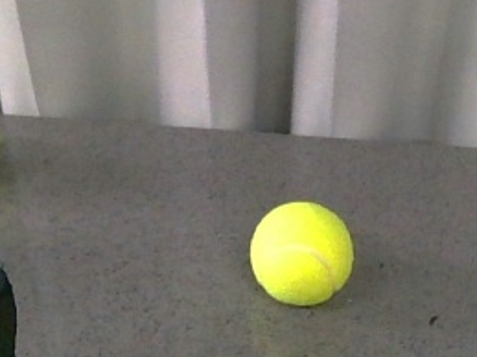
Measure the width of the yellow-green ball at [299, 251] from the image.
0.065 m.
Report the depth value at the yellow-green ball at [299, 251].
0.452 m.
